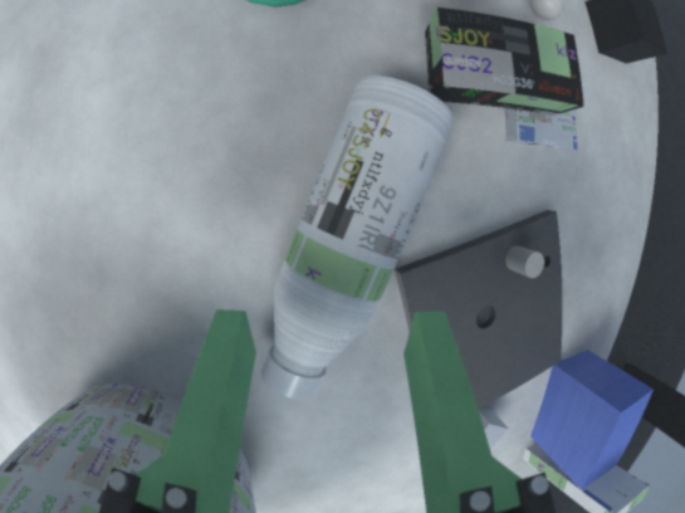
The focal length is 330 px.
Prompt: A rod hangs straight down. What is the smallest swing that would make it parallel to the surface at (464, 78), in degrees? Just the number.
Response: 78

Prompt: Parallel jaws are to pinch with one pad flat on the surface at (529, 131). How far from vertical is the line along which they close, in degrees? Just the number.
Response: 0

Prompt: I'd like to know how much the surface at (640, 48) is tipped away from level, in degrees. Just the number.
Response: 90

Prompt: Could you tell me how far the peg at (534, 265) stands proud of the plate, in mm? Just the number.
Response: 19

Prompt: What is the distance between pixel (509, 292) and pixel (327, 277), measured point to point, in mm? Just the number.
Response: 127

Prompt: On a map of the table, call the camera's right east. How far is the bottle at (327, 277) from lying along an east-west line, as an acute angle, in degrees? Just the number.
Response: 67

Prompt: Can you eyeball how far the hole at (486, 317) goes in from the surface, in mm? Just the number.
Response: 6

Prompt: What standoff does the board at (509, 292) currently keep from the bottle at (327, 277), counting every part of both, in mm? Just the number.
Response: 15

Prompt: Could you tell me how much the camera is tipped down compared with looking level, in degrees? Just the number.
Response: 74

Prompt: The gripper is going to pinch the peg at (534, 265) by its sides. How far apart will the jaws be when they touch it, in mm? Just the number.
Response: 15

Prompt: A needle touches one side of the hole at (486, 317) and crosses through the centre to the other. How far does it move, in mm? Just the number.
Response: 15

